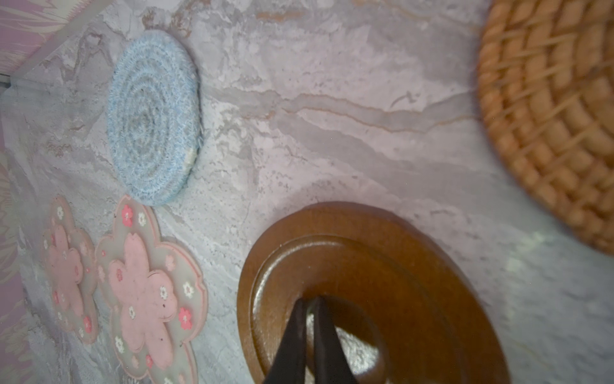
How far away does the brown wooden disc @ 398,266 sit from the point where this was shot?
About 74mm
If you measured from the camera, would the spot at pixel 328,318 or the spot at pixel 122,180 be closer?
The spot at pixel 328,318
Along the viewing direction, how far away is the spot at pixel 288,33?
About 99mm
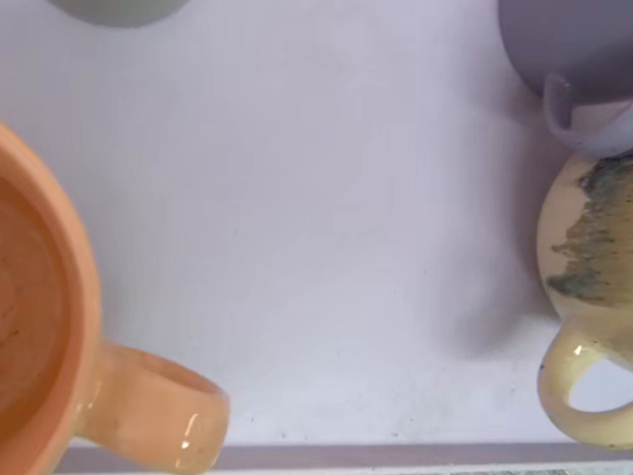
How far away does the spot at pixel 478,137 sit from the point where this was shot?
About 262mm
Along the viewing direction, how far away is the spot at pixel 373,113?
About 241mm
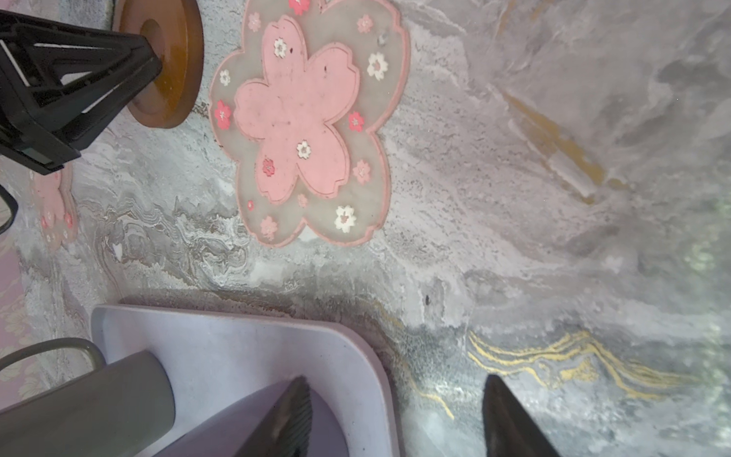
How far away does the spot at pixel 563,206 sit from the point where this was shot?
About 122mm
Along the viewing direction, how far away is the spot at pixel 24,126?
About 203mm
